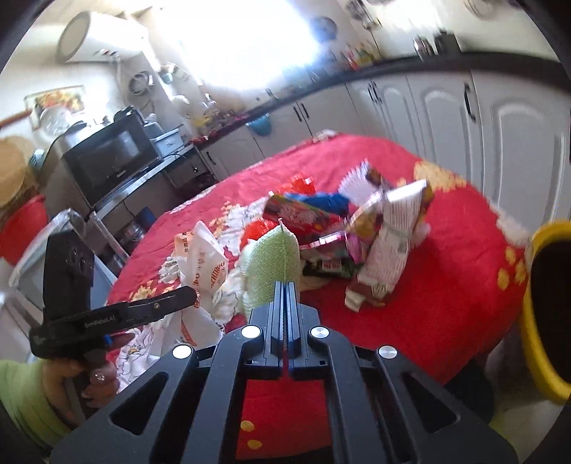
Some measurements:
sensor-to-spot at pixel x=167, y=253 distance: 0.47m.
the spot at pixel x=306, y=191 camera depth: 0.31m.
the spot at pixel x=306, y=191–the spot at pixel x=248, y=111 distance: 1.98m.
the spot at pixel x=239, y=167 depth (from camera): 1.68m.
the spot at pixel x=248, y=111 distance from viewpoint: 1.89m.
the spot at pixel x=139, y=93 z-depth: 1.31m.
